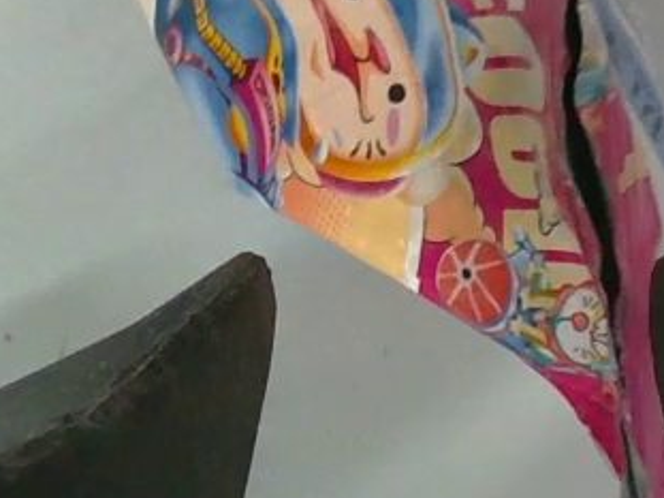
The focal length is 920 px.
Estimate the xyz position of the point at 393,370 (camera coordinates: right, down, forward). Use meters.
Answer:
(0.032, 0.059, 0.463)

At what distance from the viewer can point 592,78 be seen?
0.151m

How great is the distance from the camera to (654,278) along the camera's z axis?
5.43 inches

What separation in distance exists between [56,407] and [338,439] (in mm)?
376

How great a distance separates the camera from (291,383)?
0.445m

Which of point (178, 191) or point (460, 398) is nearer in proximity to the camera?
point (178, 191)

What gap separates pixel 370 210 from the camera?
214 mm

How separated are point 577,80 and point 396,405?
13.04 inches

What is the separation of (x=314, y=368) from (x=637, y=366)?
29.5cm

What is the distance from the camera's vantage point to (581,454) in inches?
20.23

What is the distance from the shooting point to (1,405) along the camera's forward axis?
9.4 cm

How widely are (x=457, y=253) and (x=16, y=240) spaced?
250 millimetres

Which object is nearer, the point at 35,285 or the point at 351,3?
the point at 351,3

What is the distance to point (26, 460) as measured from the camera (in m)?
0.078

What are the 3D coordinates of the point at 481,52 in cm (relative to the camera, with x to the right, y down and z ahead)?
(2.8, -3.6, 16.6)

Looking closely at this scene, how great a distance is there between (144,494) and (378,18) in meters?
0.117

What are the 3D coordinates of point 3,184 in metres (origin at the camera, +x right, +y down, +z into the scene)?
(-0.129, -0.027, 0.386)

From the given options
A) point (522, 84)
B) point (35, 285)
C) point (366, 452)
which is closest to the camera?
point (522, 84)

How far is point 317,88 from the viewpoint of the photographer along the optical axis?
0.215 meters

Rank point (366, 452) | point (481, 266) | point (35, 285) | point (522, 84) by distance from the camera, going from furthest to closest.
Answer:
point (366, 452) > point (35, 285) > point (481, 266) > point (522, 84)

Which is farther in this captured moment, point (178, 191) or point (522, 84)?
point (178, 191)

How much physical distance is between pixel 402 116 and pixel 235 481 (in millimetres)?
89

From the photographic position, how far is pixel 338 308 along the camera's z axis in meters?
0.446
